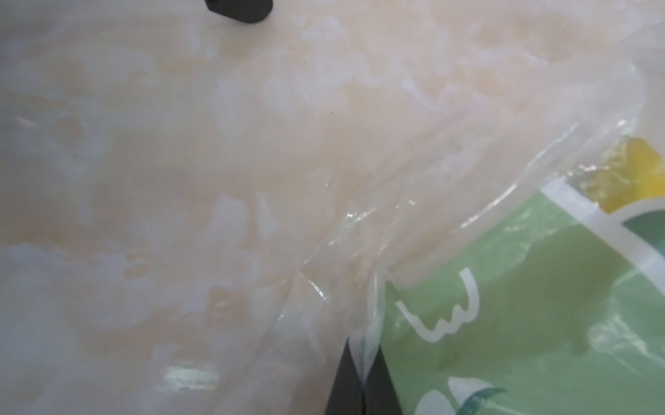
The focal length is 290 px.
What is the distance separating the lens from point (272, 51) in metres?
0.12

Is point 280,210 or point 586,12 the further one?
point 586,12

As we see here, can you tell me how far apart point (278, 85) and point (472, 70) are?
0.283ft

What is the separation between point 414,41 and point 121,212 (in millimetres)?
128

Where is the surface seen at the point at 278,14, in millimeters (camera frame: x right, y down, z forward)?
(-22, -74, 119)

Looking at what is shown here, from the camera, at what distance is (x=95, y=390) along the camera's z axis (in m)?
0.10

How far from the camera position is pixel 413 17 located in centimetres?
12.4

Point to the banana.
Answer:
(644, 177)

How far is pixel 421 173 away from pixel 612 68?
0.392 feet

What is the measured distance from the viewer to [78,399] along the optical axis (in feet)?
0.33

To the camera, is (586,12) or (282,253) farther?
(586,12)

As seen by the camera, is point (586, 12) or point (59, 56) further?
point (586, 12)

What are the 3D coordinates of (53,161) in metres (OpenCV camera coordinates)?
(-0.091, -0.015, 0.107)

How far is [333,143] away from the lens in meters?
0.12

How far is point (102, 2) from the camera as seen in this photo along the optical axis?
0.370ft

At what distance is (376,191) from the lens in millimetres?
115

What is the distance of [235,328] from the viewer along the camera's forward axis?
4.19 inches

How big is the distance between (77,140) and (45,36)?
1.47 inches
